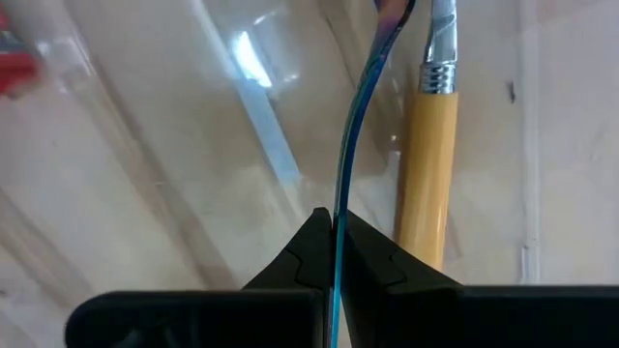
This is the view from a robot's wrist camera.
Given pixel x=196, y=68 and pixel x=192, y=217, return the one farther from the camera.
It would be pixel x=192, y=217.

